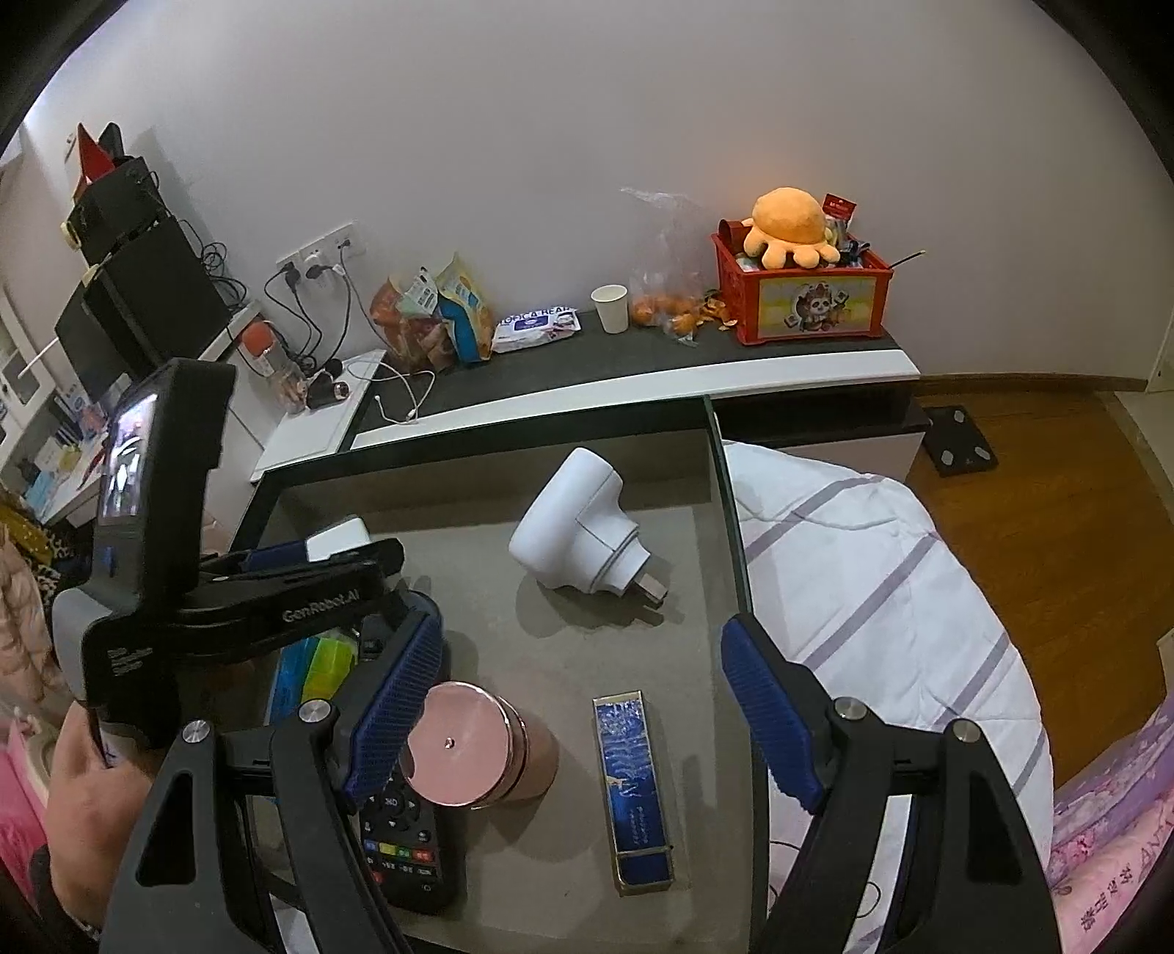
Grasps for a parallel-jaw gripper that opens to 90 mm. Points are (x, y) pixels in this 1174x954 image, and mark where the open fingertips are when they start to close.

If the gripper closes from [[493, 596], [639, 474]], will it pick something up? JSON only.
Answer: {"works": true}

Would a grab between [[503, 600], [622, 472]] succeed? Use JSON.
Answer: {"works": true}

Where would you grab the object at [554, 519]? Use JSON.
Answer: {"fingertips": [[533, 600], [632, 492]]}

